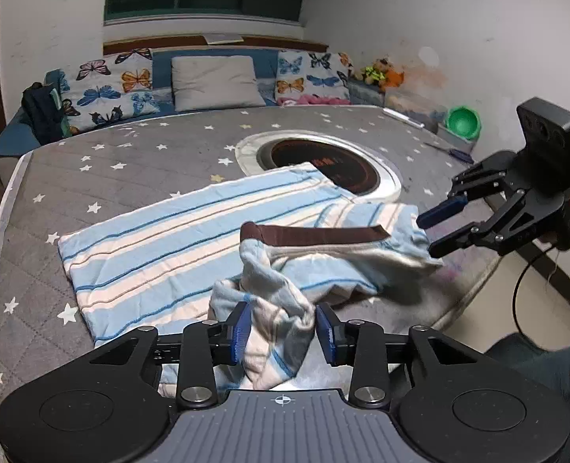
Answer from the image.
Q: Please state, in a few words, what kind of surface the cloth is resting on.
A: A grey, star-patterned surface
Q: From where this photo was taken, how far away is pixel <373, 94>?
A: about 203.1 centimetres
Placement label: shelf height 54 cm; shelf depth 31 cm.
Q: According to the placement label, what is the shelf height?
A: The shelf height is 54 cm.
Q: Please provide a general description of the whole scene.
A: A striped, partly crumpled cloth lies on a broad patterned surface in an indoor space, with cushions visible in the background. A black gripper occupies the foreground, and part of another black robotic device extends in from the right.
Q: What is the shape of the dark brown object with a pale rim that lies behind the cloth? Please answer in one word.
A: Round
